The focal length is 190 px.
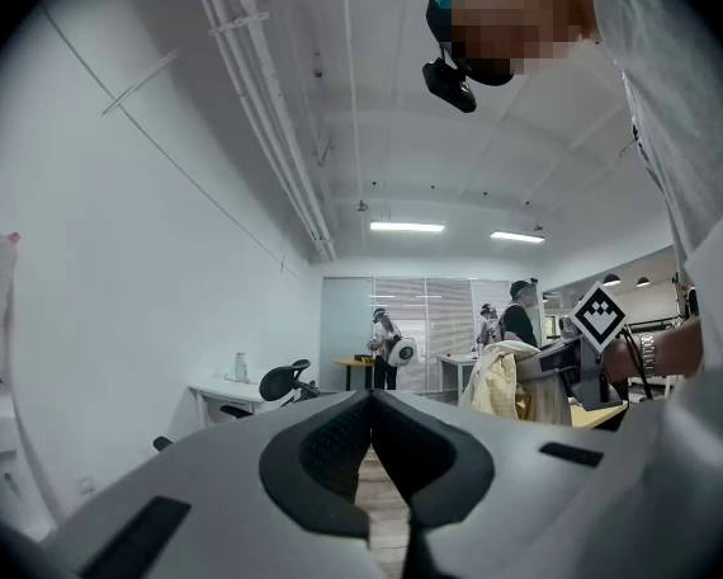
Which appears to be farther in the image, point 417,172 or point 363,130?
point 417,172

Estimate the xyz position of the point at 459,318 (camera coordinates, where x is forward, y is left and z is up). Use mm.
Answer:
(3840, -2151, -619)

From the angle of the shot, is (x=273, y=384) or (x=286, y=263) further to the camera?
(x=286, y=263)

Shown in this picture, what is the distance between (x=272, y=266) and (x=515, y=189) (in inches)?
180.22

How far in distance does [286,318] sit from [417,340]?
259.7cm

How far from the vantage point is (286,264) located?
9.523 ft

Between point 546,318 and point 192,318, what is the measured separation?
658.0 cm

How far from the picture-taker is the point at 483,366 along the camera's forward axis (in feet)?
0.821

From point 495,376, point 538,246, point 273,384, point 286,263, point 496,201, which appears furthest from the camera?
point 538,246

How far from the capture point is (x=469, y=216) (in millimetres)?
3551

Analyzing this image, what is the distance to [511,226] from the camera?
3.627 metres

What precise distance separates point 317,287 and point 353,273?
2.733 feet

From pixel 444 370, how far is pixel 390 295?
1.951 metres

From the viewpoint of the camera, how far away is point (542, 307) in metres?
3.788

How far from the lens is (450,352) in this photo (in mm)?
3667

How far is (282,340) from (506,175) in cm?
470.9

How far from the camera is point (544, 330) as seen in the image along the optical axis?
11.966 feet

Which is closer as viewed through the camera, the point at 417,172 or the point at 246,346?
the point at 246,346

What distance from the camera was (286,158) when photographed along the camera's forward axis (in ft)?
5.240

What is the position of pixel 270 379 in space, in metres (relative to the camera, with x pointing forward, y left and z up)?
(0.668, 0.359, -0.349)

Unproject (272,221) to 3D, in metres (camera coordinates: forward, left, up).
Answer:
(2.443, 1.237, 0.943)

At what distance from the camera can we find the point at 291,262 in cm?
312.0

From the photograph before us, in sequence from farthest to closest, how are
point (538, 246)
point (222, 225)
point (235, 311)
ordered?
point (538, 246) → point (235, 311) → point (222, 225)
